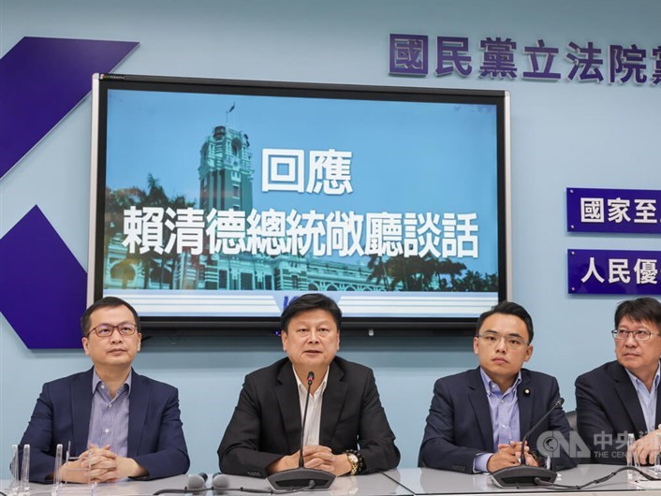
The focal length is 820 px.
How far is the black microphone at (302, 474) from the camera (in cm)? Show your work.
Opposite edges: (314, 374), (270, 485)
True size across the line of sight: about 34.5 cm
Size in pixels = sqrt((314 - 270)^2 + (485 - 374)^2) = 119 px
Depth = focal length * true size / size in pixels = 820 * 34.5 / 119 = 237.7 cm
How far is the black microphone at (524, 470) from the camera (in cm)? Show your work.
Opposite edges: (563, 399), (492, 480)
True size across the line of sight: about 32.0 cm
Size in pixels = sqrt((563 - 492)^2 + (480 - 399)^2) = 108 px
Depth = focal length * true size / size in pixels = 820 * 32.0 / 108 = 243.0 cm
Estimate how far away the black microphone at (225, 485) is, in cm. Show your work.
Opposite edges: (210, 483), (310, 487)
True size across the line of sight: about 28.4 cm
Size in pixels = sqrt((310 - 210)^2 + (487 - 483)^2) = 100 px
Depth = focal length * true size / size in pixels = 820 * 28.4 / 100 = 232.9 cm
